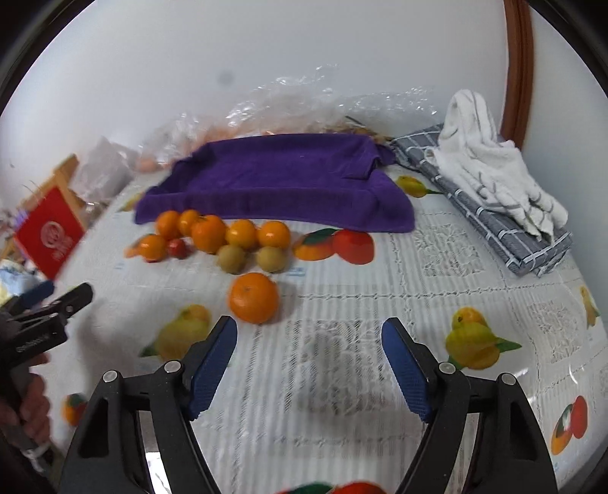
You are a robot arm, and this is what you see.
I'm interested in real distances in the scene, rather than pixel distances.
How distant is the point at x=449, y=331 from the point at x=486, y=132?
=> 10.9 inches
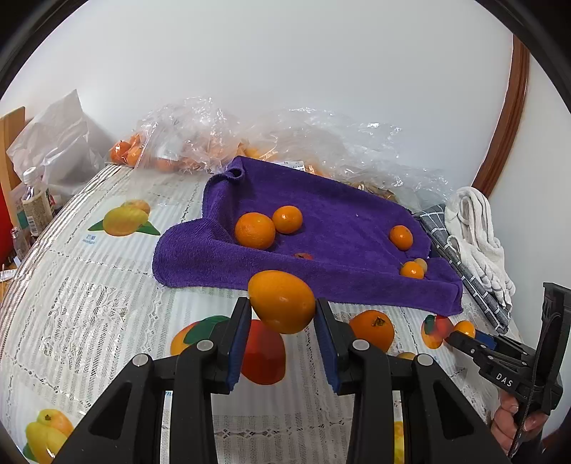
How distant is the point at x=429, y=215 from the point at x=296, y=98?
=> 14.5 inches
